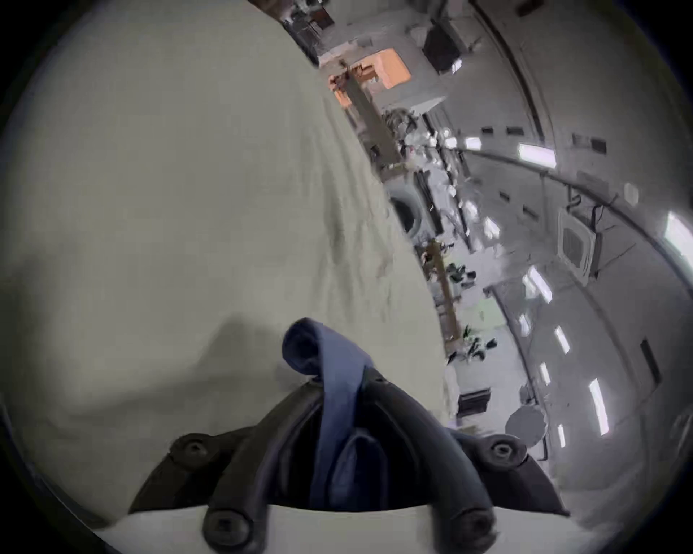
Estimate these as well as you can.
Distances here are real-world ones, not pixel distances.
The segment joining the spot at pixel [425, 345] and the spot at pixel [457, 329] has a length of 2.05m.
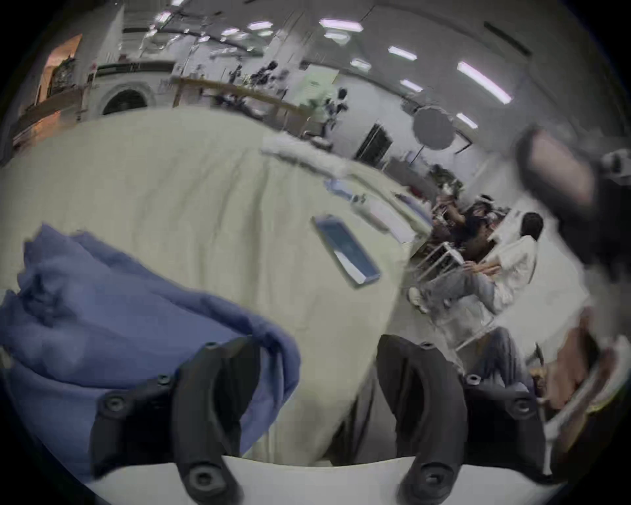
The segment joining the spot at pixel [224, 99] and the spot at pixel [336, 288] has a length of 7.08m.
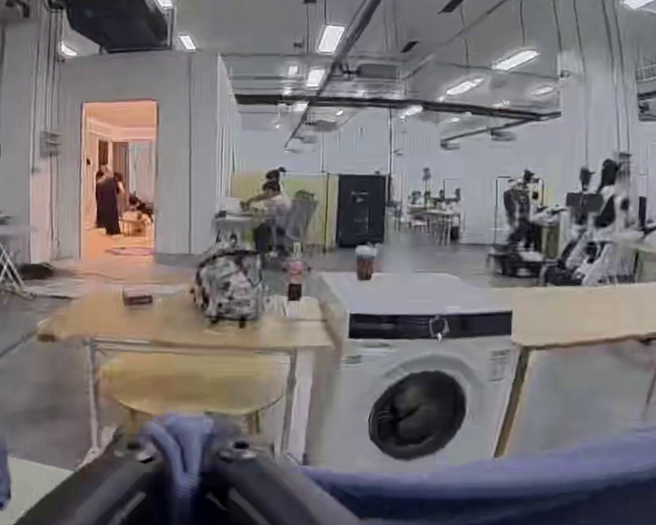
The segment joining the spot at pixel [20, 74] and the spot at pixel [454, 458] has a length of 6.36m.
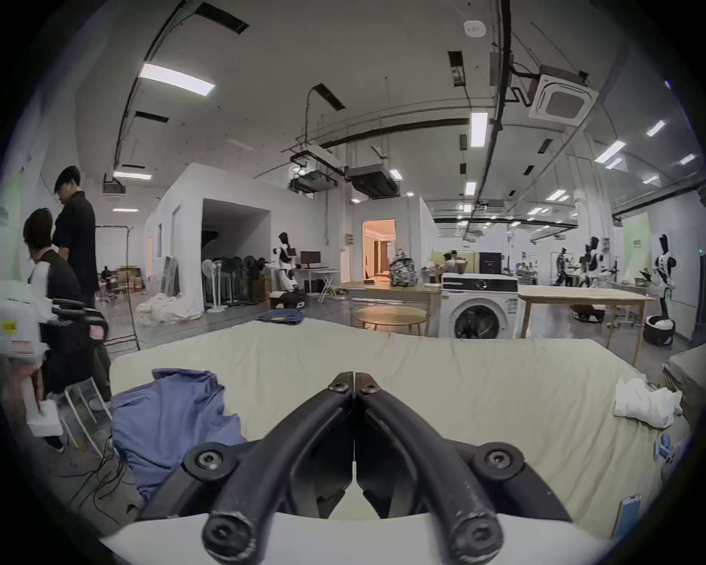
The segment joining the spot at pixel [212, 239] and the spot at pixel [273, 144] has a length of 3.99m.
